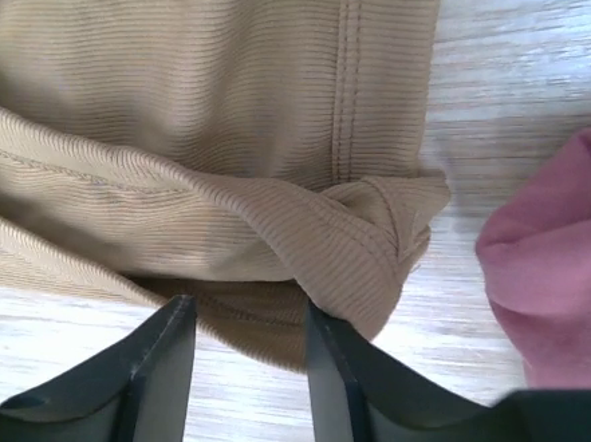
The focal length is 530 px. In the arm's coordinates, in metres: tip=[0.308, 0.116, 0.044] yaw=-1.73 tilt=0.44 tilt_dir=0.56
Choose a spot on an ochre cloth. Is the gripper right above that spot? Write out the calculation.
Ochre cloth: pixel (145, 111)
Going straight down, the gripper lands at: (262, 275)
Error right in the picture ≈ -0.040 m
Error up in the picture ≈ 0.044 m
Picture right, in the arm's axes = (cos(yaw), sin(yaw)) = (cos(-1.73), sin(-1.73)) = (-0.159, -0.987)
Picture up, in the arm's axes = (-sin(yaw), cos(yaw)) = (0.987, -0.159)
Move = error right × picture right + error up × picture up = -0.040 × (-0.159, -0.987) + 0.044 × (0.987, -0.159) = (0.050, 0.032) m
Goal = tip + move = (0.308, 0.116) + (0.050, 0.032) = (0.358, 0.148) m
Distance to move = √(0.050² + 0.032²) = 0.059 m
Lined up (within 0.02 m)? 0.059 ≥ 0.02, so no
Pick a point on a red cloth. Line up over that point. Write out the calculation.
Red cloth: pixel (580, 256)
Going straight down, the gripper lands at: (262, 275)
Error right in the picture ≈ 0.073 m
Error up in the picture ≈ 0.038 m
Picture right, in the arm's axes = (cos(yaw), sin(yaw)) = (cos(-1.73), sin(-1.73)) = (-0.159, -0.987)
Picture up, in the arm's axes = (-sin(yaw), cos(yaw)) = (0.987, -0.159)
Move = error right × picture right + error up × picture up = 0.073 × (-0.159, -0.987) + 0.038 × (0.987, -0.159) = (0.026, -0.078) m
Goal = tip + move = (0.308, 0.116) + (0.026, -0.078) = (0.334, 0.038) m
Distance to move = √(0.026² + (-0.078)²) = 0.082 m
Lined up already (within 0.02 m)? 0.082 ≥ 0.02, so no
